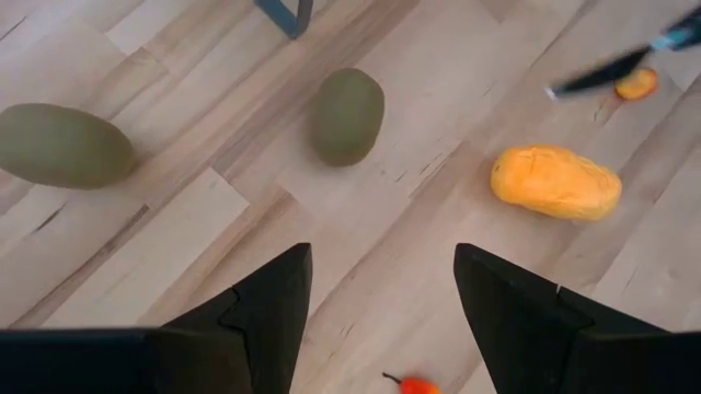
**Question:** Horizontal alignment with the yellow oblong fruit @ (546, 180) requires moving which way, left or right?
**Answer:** right

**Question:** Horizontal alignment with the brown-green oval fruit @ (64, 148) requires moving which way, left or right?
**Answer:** left

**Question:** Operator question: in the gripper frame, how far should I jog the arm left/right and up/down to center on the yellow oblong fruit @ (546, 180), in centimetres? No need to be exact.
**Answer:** 14 centimetres to the right, 2 centimetres down

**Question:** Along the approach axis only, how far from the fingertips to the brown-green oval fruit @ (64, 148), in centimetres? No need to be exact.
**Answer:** 11 centimetres

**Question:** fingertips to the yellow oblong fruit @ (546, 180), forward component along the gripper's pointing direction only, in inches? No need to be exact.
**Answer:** 6 inches

